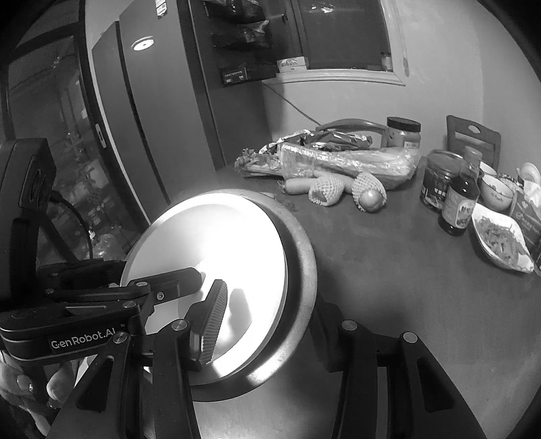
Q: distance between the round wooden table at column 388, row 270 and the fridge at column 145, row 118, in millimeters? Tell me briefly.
1220 mm or so.
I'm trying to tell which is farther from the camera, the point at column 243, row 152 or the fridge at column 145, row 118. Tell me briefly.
The fridge at column 145, row 118, I'd say.
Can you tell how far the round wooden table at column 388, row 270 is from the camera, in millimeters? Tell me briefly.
Approximately 244 mm.
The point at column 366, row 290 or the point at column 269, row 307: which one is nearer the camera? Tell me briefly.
The point at column 269, row 307, it seems.
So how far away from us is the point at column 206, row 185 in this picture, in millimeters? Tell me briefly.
Depth: 531 mm.
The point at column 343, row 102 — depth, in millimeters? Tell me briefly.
Somewhere near 1062 mm.
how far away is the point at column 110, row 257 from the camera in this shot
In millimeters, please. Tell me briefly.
1119 mm from the camera.
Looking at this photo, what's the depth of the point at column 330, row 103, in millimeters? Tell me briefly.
Around 1101 mm.
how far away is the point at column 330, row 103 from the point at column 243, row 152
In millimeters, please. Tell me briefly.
My estimate is 987 mm.
